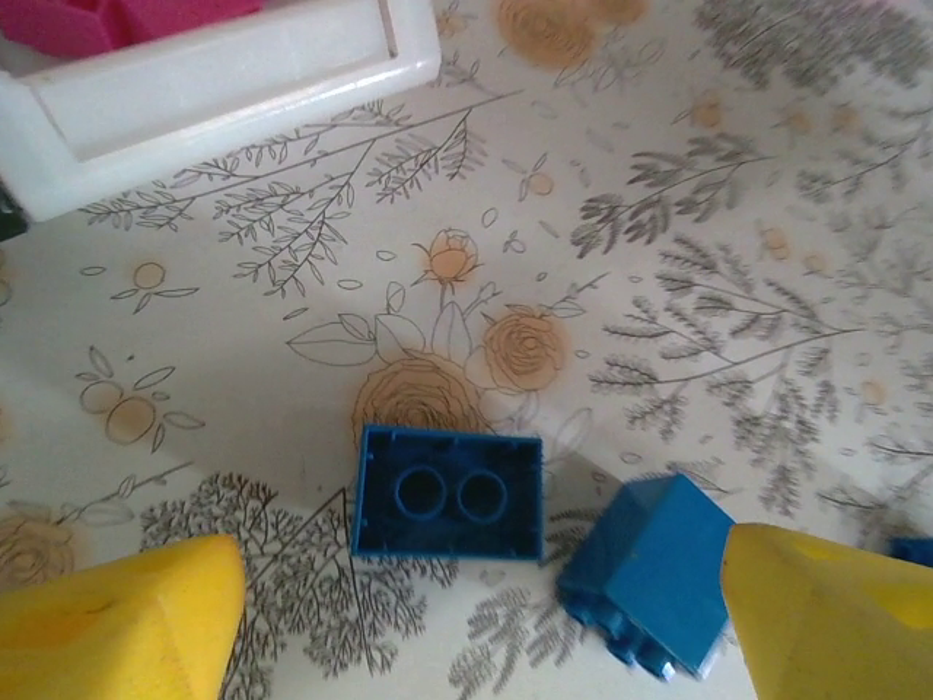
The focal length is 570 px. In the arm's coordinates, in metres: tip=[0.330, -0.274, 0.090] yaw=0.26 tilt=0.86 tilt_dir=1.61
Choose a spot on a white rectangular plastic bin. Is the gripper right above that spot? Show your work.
White rectangular plastic bin: pixel (92, 127)
Going straight down, the gripper lands at: (430, 564)
Error right in the picture ≈ -0.086 m
Error up in the picture ≈ 0.094 m
Picture right, in the arm's axes = (cos(yaw), sin(yaw)) = (cos(0.26), sin(0.26)) = (0.966, 0.257)
Picture up, in the arm's axes = (-sin(yaw), cos(yaw)) = (-0.257, 0.966)
Move = error right * picture right + error up * picture up = -0.086 * (0.966, 0.257) + 0.094 * (-0.257, 0.966) = (-0.107, 0.069) m
New position = tip + move = (0.330, -0.274) + (-0.107, 0.069) = (0.223, -0.205) m
Distance to move = sqrt((-0.107)^2 + 0.069^2) = 0.127 m
Lined up (within 0.02 m)? 0.127 >= 0.02, so no
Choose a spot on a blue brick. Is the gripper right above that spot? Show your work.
Blue brick: pixel (439, 495)
Going straight down, the gripper lands at: (430, 564)
Error right in the picture ≈ 0.002 m
Error up in the picture ≈ 0.017 m
Picture right, in the arm's axes = (cos(yaw), sin(yaw)) = (cos(0.26), sin(0.26)) = (0.966, 0.257)
Picture up, in the arm's axes = (-sin(yaw), cos(yaw)) = (-0.257, 0.966)
Move = error right * picture right + error up * picture up = 0.002 * (0.966, 0.257) + 0.017 * (-0.257, 0.966) = (-0.002, 0.017) m
New position = tip + move = (0.330, -0.274) + (-0.002, 0.017) = (0.328, -0.257) m
Distance to move = sqrt((-0.002)^2 + 0.017^2) = 0.017 m
Lined up (within 0.02 m)? 0.017 < 0.02, so yes
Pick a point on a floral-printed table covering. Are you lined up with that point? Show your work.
Floral-printed table covering: pixel (636, 241)
Going straight down, the gripper lands at: (430, 564)
Error right in the picture ≈ 0.077 m
Error up in the picture ≈ 0.112 m
Picture right, in the arm's axes = (cos(yaw), sin(yaw)) = (cos(0.26), sin(0.26)) = (0.966, 0.257)
Picture up, in the arm's axes = (-sin(yaw), cos(yaw)) = (-0.257, 0.966)
Move = error right * picture right + error up * picture up = 0.077 * (0.966, 0.257) + 0.112 * (-0.257, 0.966) = (0.046, 0.128) m
New position = tip + move = (0.330, -0.274) + (0.046, 0.128) = (0.376, -0.146) m
Distance to move = sqrt(0.046^2 + 0.128^2) = 0.136 m
Lined up (within 0.02 m)? 0.136 >= 0.02, so no
